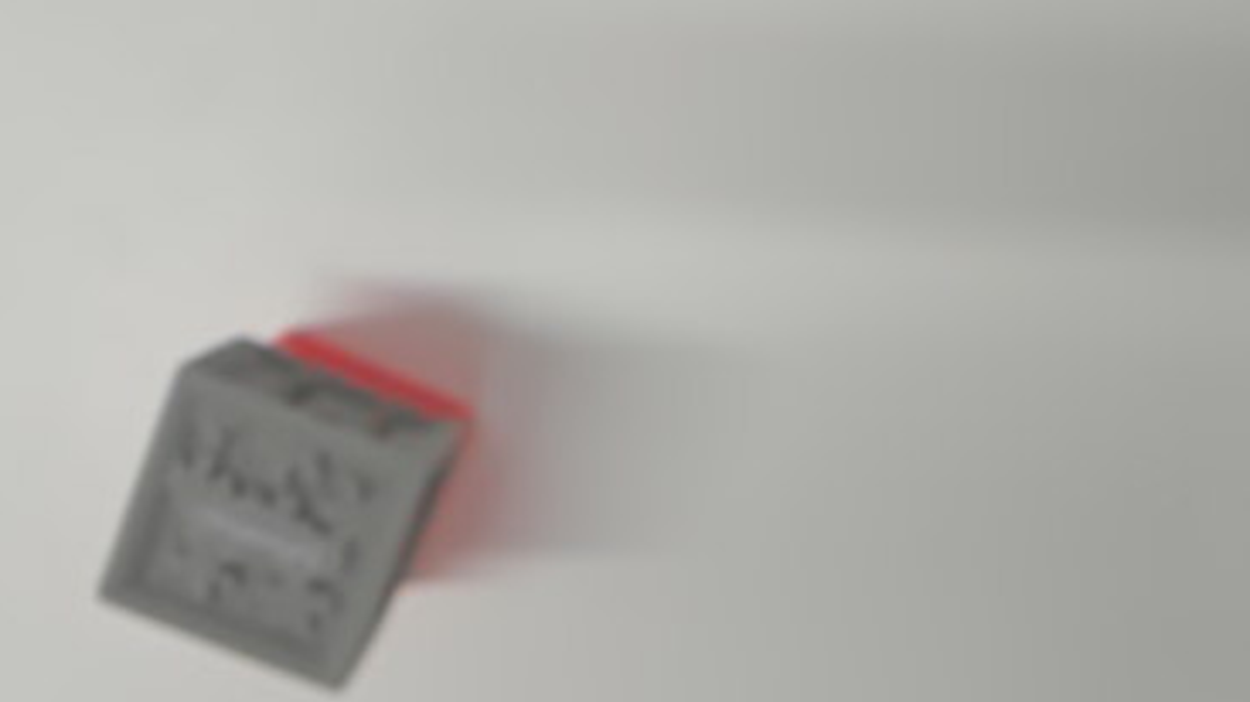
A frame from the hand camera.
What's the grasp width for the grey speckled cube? 5.6 centimeters
